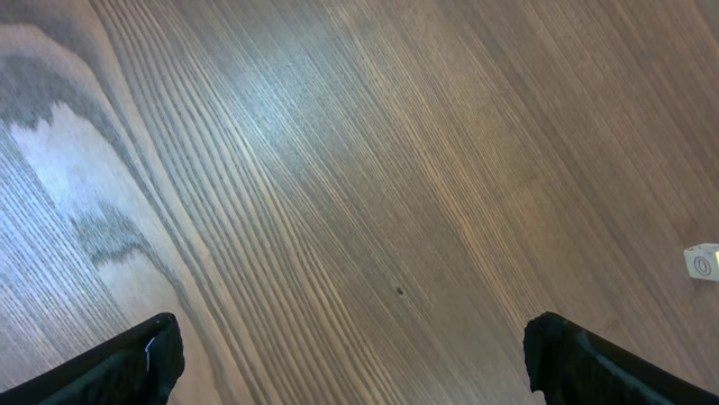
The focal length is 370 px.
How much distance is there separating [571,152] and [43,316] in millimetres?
483

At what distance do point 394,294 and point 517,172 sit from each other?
166mm

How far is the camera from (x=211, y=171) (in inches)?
11.99

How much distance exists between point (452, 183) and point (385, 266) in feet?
0.32

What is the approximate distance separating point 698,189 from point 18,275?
637mm

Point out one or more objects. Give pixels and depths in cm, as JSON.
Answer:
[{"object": "lone pale cube", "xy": [702, 261], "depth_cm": 36.4}]

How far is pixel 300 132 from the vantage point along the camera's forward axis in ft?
1.05

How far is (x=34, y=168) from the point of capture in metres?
0.28

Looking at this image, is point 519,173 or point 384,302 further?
point 519,173

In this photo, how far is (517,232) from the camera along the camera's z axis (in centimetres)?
34.6

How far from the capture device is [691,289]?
37.5cm

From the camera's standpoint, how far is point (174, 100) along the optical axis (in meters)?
0.30

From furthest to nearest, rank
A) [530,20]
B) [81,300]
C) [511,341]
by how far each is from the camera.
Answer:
[530,20] > [511,341] > [81,300]

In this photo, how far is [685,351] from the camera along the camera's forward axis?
36.8 centimetres

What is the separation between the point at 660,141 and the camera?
1.256 feet

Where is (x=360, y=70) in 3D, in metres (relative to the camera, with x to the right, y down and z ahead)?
(0.000, -0.121, 0.332)

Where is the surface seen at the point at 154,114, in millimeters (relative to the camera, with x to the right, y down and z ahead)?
(-170, -74, 300)

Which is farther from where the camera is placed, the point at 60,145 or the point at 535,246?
the point at 535,246
